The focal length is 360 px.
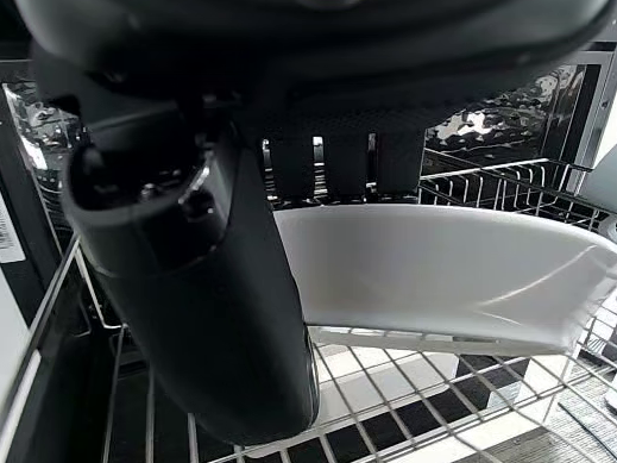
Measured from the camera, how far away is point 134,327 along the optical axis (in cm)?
6.5

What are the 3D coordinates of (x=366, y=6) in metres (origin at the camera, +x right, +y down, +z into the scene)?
(0.007, -0.026, 0.042)

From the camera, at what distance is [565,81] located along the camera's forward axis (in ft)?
1.210

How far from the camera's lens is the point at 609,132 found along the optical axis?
41.7cm

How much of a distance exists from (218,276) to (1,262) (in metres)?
0.257

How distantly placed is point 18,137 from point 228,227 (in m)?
0.241

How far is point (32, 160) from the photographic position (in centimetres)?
22.8

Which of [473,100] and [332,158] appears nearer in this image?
[473,100]

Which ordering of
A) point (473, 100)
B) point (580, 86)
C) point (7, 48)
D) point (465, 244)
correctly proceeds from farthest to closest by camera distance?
point (580, 86) → point (7, 48) → point (465, 244) → point (473, 100)

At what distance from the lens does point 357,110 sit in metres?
0.064

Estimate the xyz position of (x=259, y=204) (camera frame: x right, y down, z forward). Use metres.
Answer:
(-0.010, -0.005, 0.070)

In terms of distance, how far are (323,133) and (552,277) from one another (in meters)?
0.090

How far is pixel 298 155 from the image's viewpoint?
4.61 inches

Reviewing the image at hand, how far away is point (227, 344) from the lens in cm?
7.1

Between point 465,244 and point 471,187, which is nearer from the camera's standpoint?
point 465,244

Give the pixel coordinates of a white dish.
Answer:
(444,277)

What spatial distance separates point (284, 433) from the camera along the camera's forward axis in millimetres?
96
